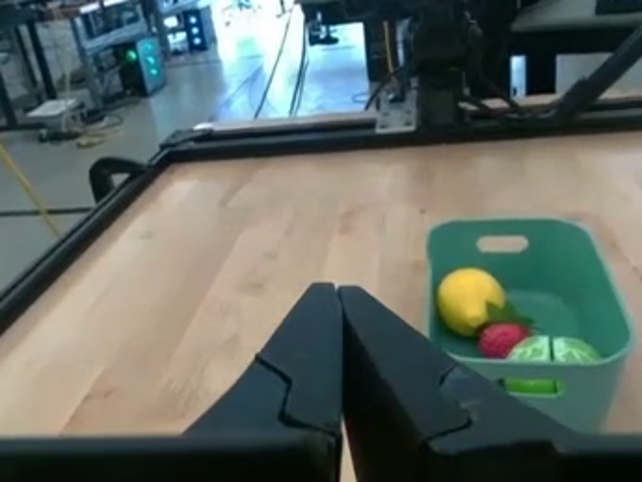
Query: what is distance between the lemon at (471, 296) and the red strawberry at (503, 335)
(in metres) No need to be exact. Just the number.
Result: 0.03
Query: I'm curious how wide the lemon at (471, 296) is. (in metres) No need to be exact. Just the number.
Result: 0.04
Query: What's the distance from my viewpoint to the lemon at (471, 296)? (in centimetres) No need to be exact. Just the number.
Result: 37
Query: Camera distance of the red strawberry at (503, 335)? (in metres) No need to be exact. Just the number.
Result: 0.35
